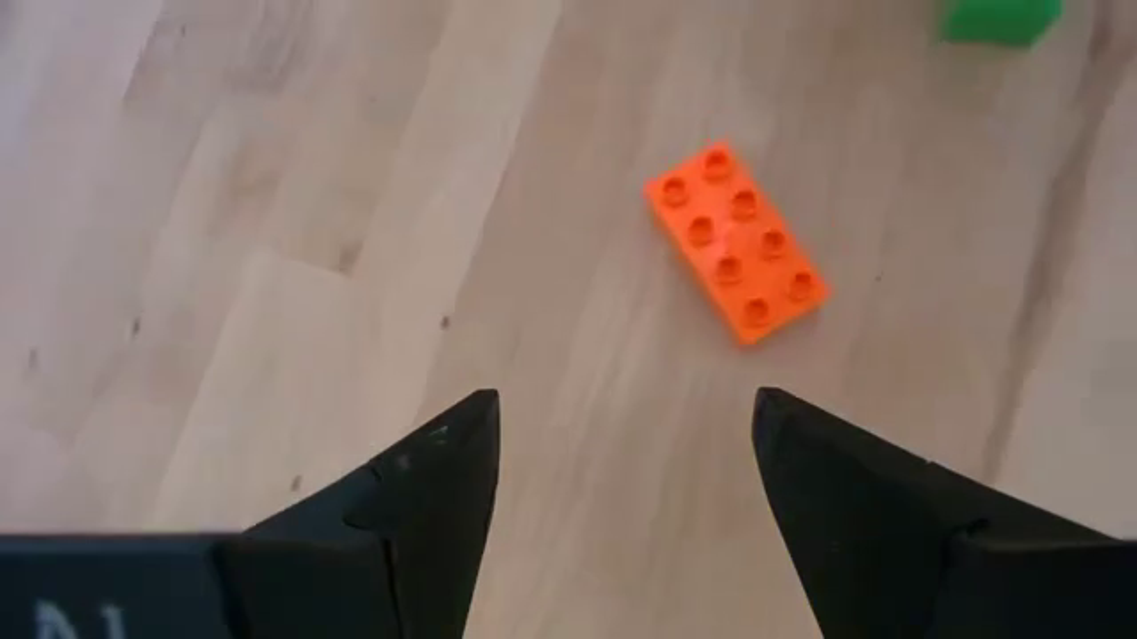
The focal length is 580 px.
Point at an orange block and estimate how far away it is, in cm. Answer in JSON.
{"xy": [716, 213], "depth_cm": 18.7}
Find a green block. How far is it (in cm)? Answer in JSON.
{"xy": [977, 27], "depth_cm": 19.3}
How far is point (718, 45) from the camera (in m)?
0.22
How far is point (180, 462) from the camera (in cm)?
22.4
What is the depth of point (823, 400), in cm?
19.1
